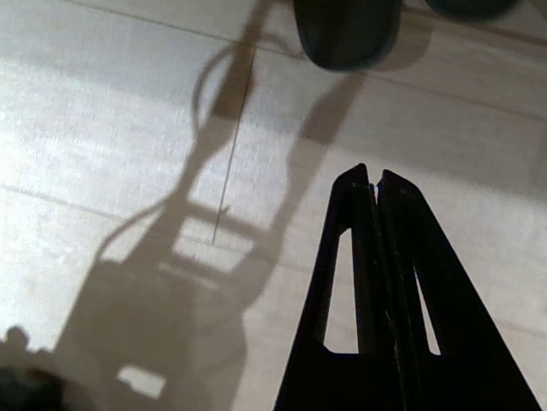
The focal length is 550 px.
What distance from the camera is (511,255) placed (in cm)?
50.9

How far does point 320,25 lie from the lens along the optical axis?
1.384 ft

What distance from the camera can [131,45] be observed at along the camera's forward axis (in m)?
0.554

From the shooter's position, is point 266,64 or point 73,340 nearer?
point 266,64

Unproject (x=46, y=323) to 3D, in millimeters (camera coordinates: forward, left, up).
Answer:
(625, 245, -129)

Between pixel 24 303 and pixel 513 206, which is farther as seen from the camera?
pixel 24 303

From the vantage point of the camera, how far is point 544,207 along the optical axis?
1.622 ft

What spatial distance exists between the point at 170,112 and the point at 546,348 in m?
0.443

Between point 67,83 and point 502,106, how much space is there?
430 mm

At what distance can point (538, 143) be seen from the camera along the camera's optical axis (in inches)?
19.13

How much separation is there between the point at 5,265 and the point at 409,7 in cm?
49.6

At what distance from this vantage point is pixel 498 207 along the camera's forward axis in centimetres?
50.4

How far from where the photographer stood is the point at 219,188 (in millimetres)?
560

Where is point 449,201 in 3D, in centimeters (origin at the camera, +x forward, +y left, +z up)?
(51.3, -17.1, 0.4)

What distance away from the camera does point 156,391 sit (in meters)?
0.612

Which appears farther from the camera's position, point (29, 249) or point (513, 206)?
point (29, 249)

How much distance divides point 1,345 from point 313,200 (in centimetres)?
39.0

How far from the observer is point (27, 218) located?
0.609 m

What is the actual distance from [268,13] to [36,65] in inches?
9.57

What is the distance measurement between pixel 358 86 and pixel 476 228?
0.585 ft

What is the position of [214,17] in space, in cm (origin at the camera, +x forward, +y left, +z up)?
(53.1, 5.5, 18.0)
